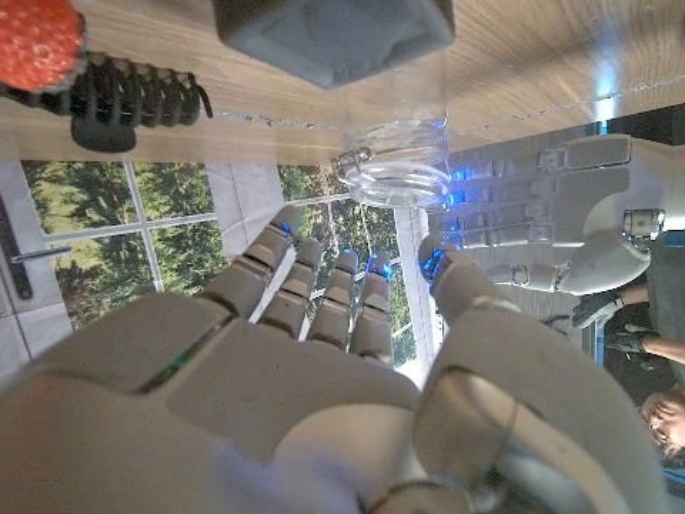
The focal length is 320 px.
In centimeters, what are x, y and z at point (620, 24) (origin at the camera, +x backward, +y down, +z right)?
(-22.8, -15.6, 20.2)

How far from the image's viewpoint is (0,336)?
0.408m

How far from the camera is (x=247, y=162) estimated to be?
0.596 metres

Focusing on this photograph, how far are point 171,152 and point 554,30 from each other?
451 mm

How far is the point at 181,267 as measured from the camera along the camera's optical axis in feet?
1.796

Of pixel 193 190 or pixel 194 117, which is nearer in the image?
pixel 194 117

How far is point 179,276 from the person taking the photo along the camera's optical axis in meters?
0.544

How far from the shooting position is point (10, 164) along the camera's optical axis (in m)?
0.414

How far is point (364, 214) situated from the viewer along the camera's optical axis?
2.830 ft

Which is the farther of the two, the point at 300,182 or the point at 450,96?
the point at 300,182

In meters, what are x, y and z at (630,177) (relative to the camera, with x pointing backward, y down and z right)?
(-0.247, -0.059, 0.231)

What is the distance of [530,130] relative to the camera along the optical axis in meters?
0.621

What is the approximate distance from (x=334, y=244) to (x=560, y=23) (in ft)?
1.985

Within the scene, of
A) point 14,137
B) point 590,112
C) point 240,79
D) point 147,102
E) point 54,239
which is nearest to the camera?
point 147,102

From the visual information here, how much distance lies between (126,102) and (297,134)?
0.844 ft

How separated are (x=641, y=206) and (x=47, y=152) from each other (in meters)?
0.604

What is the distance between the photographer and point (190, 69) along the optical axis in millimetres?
227
